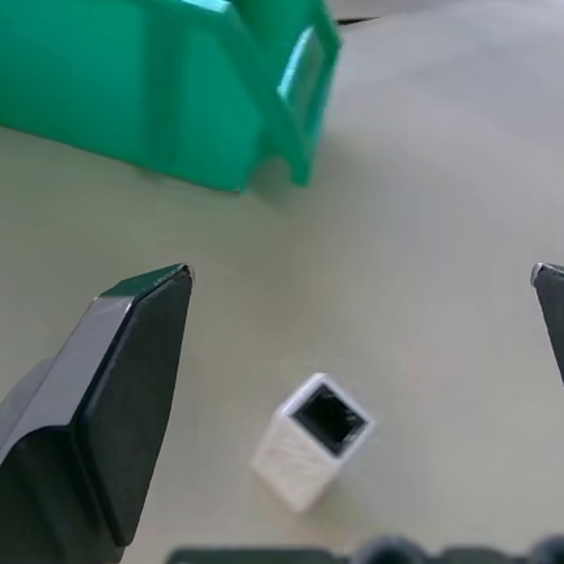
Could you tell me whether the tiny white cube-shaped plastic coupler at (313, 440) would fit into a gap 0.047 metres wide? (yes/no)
Yes.
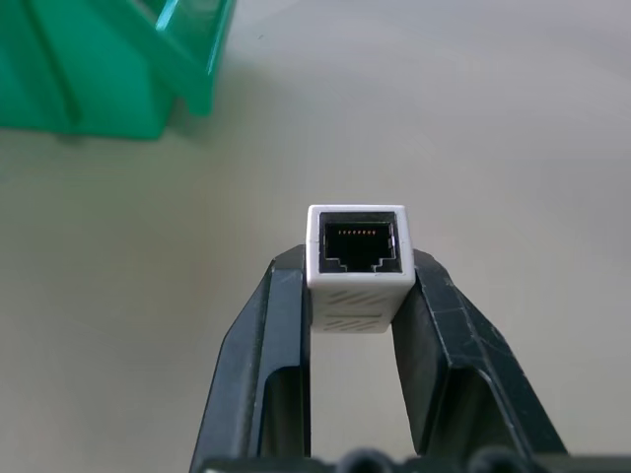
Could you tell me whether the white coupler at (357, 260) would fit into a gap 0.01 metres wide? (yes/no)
No.
